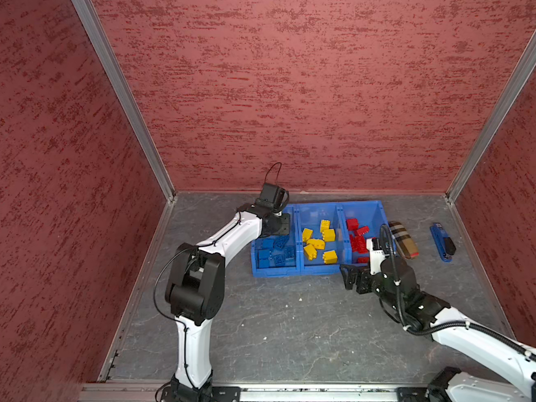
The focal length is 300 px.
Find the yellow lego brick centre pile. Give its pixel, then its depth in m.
(328, 235), 1.065 m
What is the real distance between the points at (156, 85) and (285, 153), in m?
0.47
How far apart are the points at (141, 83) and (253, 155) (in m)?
0.42
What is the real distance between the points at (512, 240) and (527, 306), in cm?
19.9
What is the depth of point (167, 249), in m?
1.07
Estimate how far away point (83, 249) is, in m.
0.78
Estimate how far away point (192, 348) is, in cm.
59.3
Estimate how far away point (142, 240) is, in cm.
107.2
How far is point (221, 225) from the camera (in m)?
1.14
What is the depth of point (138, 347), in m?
0.85
